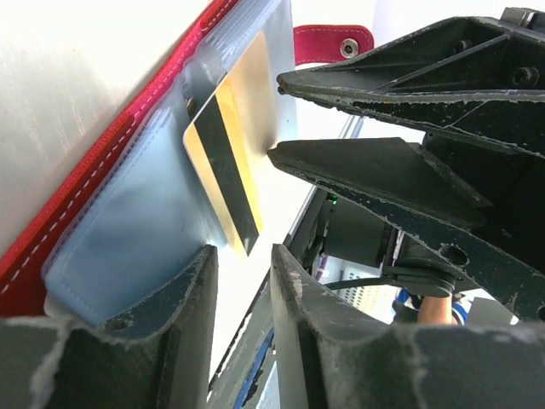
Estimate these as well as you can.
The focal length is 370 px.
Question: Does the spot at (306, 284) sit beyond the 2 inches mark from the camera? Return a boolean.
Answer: True

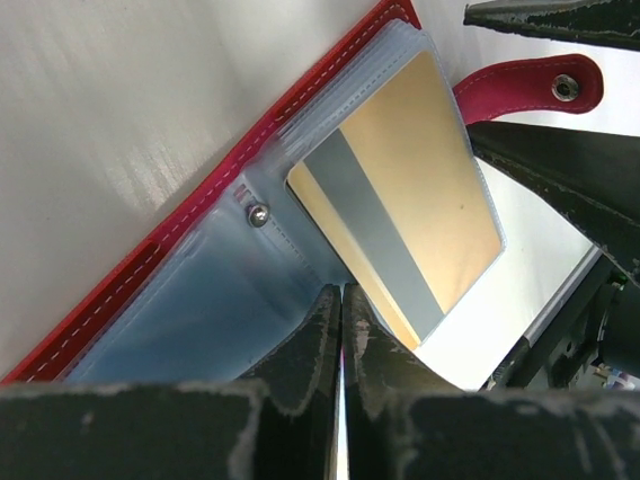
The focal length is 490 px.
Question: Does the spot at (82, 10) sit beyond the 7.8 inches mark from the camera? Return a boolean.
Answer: False

